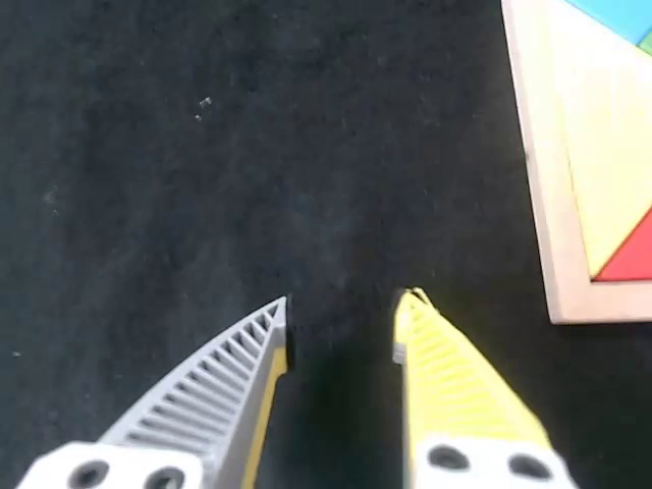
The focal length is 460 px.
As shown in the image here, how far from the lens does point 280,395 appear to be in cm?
13.7

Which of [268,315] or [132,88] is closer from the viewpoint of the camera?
[268,315]

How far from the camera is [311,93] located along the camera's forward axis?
0.518ft

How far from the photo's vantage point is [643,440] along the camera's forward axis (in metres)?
0.13

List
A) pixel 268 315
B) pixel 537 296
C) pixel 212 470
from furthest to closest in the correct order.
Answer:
pixel 537 296, pixel 268 315, pixel 212 470

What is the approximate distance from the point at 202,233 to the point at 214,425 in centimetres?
7.7

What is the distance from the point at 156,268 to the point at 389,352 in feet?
0.25

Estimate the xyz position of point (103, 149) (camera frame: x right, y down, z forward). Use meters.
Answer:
(-0.072, -0.030, 0.158)

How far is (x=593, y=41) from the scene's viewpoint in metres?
0.15

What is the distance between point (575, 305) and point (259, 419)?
97mm

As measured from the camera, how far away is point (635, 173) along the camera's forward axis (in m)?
0.14

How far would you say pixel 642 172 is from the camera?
0.14 metres

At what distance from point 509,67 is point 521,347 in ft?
0.30

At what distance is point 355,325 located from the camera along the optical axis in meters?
0.14

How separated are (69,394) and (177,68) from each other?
0.368 ft

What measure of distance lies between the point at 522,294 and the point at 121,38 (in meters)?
0.16

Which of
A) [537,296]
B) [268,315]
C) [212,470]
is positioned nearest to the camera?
[212,470]

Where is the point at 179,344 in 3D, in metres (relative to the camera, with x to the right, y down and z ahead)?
(-0.041, 0.032, 0.142)

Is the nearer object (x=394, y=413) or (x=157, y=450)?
(x=157, y=450)

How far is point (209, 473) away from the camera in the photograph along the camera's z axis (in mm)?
72

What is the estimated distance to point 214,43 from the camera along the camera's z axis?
164mm

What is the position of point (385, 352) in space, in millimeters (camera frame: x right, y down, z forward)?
(21, 34, 138)

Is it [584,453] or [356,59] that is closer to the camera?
[584,453]
